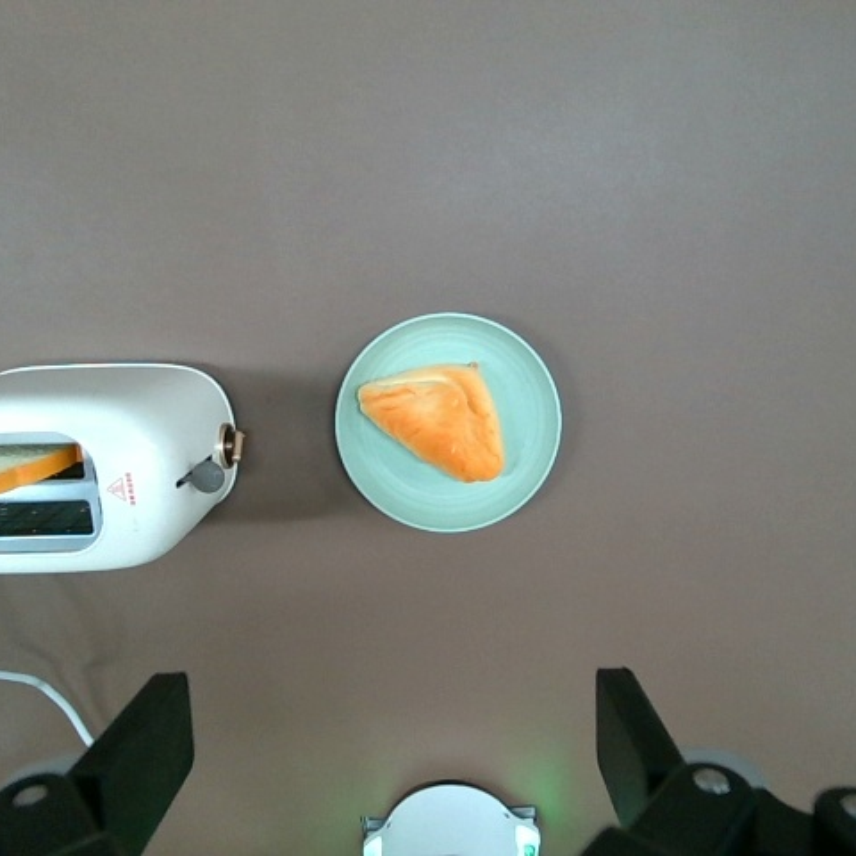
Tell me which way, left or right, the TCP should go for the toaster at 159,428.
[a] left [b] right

[a] left

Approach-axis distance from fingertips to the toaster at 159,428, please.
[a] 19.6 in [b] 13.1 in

[b] 13.1 in

